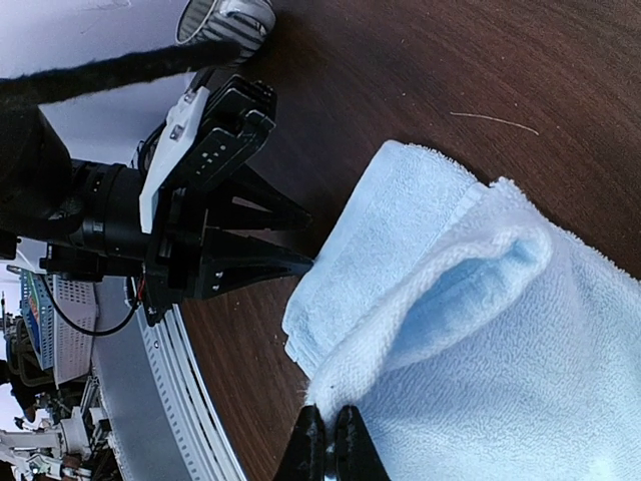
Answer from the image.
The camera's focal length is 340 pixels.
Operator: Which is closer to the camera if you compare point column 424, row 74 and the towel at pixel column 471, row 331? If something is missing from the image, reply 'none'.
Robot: Going with the towel at pixel column 471, row 331.
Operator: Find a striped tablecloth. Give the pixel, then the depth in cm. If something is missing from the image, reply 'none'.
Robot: none
